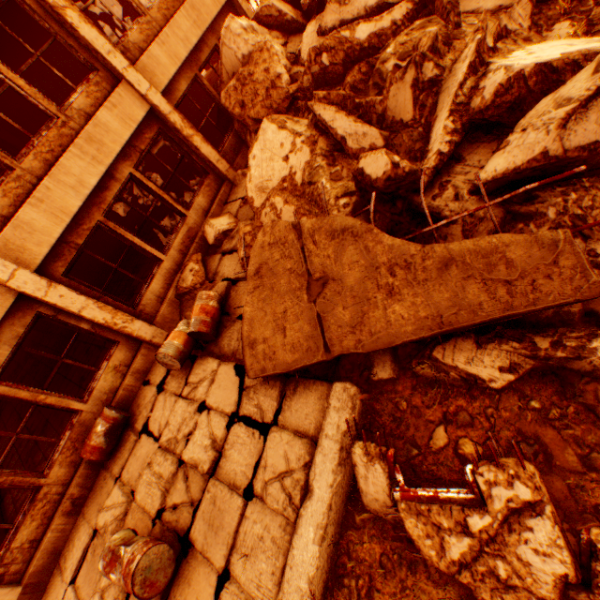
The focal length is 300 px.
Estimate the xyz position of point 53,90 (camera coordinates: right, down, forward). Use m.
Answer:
(-9.68, -8.24, 11.80)

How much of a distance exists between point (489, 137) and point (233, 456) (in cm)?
544

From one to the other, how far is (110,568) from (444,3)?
970 centimetres

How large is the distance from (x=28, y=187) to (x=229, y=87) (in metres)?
5.06

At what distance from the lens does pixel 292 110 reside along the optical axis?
7148mm

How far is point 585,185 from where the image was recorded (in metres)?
3.20

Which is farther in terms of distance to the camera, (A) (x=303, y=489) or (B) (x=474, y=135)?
(B) (x=474, y=135)

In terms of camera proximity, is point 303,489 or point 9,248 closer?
point 303,489

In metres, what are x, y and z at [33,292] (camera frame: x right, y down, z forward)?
(-4.81, -0.14, 5.41)

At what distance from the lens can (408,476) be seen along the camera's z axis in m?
2.88

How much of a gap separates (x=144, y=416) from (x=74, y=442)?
1.40m

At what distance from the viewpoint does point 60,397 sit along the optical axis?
5879 millimetres

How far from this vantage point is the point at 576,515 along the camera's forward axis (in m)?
2.45

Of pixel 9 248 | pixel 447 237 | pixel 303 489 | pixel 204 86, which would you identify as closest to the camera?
pixel 303 489

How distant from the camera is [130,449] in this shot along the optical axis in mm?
5918

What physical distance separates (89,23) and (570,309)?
9.56 meters

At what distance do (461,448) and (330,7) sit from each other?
8.70m

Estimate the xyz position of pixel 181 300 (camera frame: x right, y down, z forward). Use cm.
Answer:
(-299, 1, 757)

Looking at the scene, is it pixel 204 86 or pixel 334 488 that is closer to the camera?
pixel 334 488

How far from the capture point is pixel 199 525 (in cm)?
404

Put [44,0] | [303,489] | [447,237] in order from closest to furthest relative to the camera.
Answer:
[303,489] → [447,237] → [44,0]

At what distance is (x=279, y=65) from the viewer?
6953 mm

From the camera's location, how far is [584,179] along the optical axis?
10.6ft
